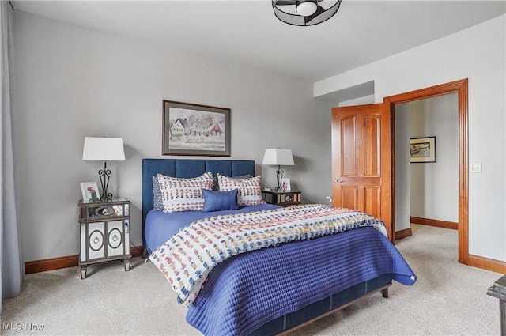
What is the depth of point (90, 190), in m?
3.002
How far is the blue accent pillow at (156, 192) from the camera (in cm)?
325.1
